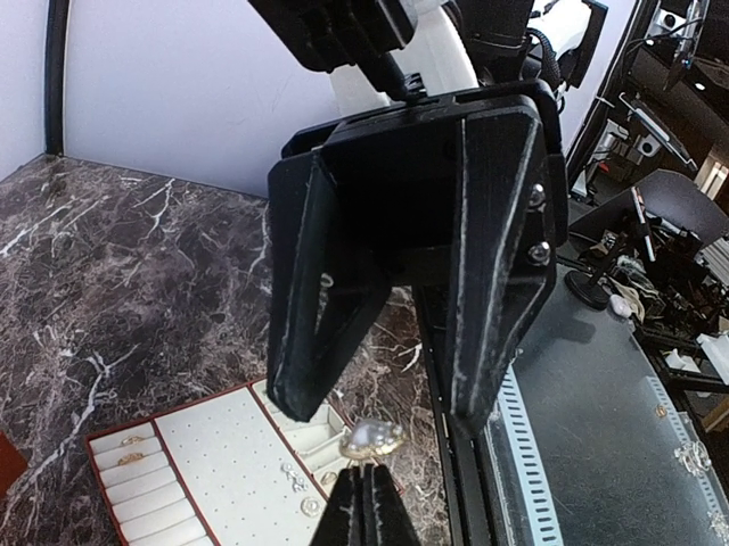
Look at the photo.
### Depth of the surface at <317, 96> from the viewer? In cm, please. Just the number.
60.5

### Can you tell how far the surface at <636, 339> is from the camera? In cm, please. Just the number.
64.1

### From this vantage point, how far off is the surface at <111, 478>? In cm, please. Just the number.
22.1

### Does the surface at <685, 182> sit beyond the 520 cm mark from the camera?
No.

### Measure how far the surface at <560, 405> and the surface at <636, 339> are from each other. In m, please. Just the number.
0.360

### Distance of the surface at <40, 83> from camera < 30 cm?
No.

